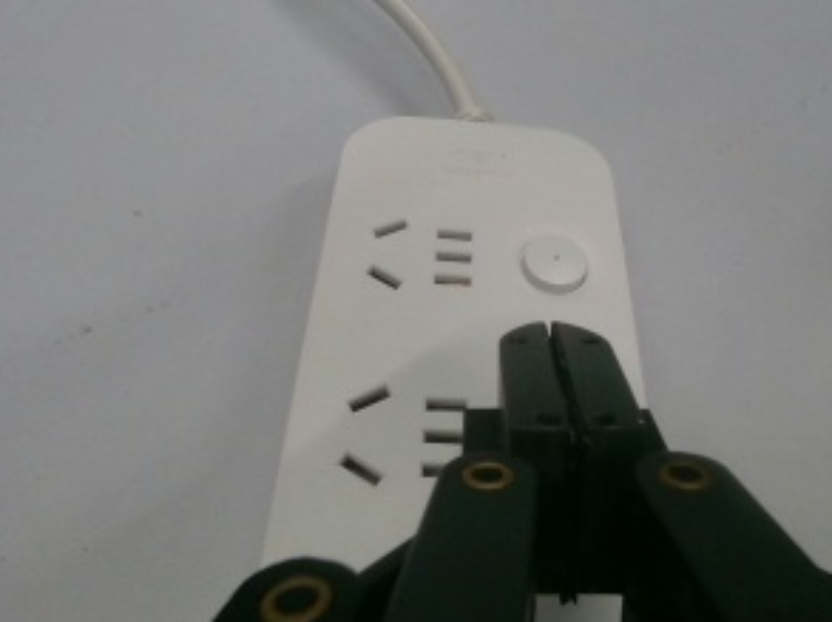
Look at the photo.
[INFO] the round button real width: 0.014 metres
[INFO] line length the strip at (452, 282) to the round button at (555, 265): 0.022 metres
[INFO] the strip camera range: 0.131 metres
